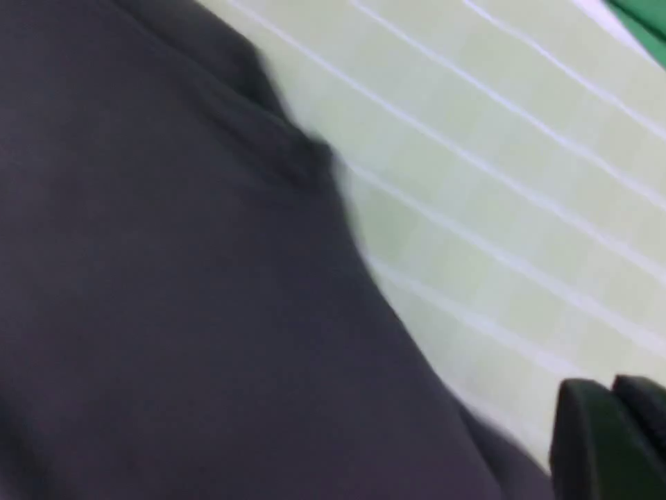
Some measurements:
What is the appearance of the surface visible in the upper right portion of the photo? It is a pale greenish surface marked with white lines.
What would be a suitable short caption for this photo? Dark fabric on a pale, lined surface
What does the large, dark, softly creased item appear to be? A piece of dark fabric
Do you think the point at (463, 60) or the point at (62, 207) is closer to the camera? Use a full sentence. Between the point at (62, 207) and the point at (463, 60), the nearer to the camera turns out to be the point at (62, 207).
